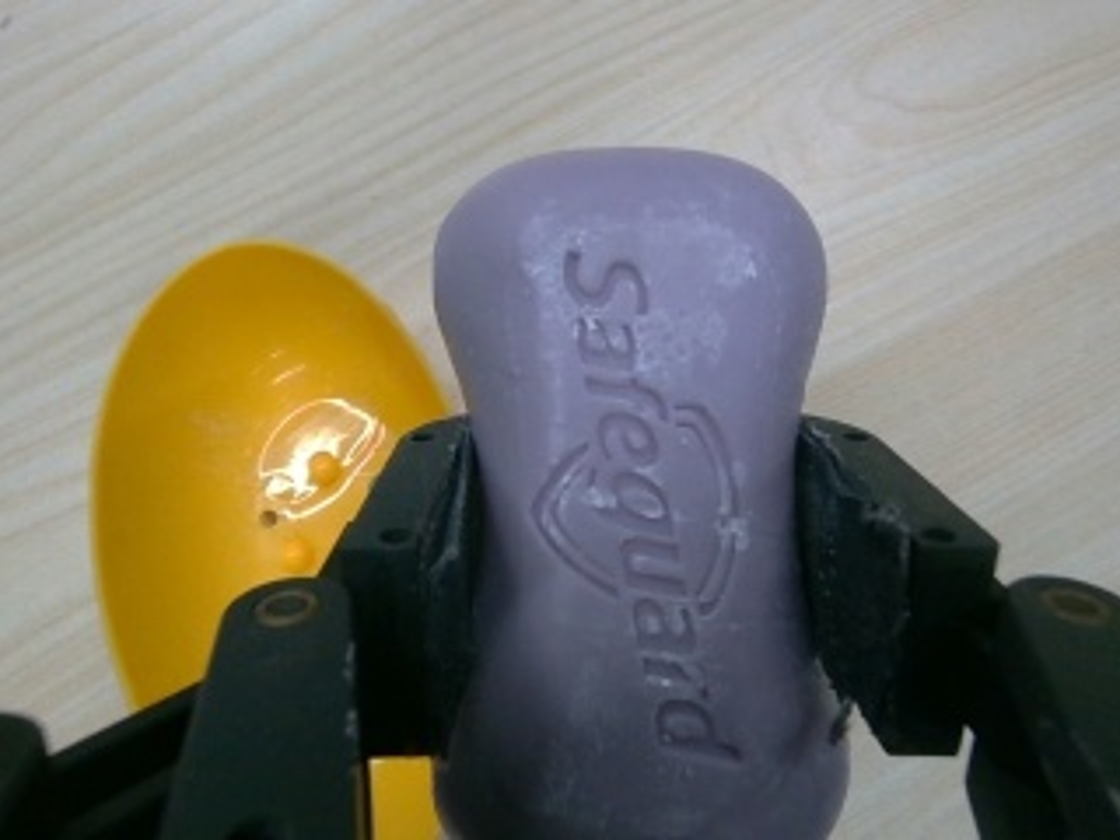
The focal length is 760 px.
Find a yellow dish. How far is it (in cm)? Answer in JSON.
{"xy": [239, 474], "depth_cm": 17.9}
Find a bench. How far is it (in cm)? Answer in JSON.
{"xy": [1055, 211], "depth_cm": 21.5}
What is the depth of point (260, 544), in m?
0.181
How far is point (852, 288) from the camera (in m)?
0.211
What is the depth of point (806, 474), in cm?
8.9
